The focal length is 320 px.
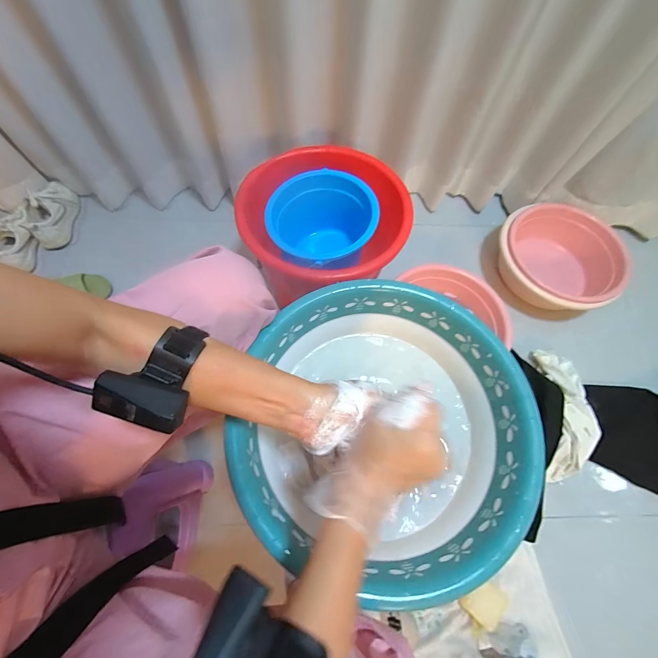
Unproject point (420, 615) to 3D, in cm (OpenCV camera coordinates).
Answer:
(17.3, 54.1, 61.0)

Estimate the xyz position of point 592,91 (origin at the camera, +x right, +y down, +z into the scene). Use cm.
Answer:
(58.5, -52.8, 71.7)

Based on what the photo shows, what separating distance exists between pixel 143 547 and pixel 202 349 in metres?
0.364

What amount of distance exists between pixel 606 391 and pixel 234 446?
921 mm

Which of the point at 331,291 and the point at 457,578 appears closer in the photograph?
the point at 457,578

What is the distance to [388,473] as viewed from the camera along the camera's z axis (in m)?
0.262

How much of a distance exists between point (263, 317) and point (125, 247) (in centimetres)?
88.4

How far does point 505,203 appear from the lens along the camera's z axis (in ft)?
3.283

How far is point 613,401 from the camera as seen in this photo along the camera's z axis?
2.623 ft

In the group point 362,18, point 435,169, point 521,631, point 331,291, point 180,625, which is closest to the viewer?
point 180,625

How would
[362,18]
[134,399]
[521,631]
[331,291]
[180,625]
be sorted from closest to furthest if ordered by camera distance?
1. [134,399]
2. [180,625]
3. [331,291]
4. [521,631]
5. [362,18]

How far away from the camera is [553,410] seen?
2.372 ft

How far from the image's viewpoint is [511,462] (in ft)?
1.295

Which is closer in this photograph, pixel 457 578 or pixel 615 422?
pixel 457 578

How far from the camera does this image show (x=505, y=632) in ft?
1.955

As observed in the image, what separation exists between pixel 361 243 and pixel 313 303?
7.27 inches

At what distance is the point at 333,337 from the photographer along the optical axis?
0.525 meters

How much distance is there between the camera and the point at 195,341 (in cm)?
29.9

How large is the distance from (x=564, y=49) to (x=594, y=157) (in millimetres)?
265

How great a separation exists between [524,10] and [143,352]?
3.131 feet

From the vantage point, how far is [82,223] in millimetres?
969

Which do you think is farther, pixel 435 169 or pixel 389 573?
pixel 435 169

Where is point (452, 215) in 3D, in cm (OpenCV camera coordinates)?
(38.9, -35.8, 102.0)
